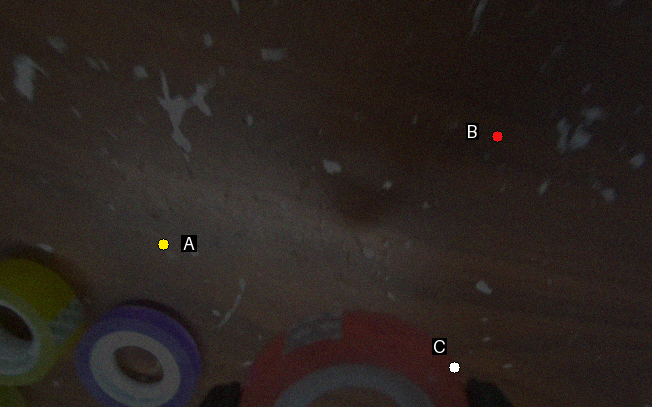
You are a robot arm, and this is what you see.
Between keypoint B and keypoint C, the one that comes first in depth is keypoint C.
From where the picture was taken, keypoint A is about 6.7 inches away.
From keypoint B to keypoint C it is 3.6 inches.
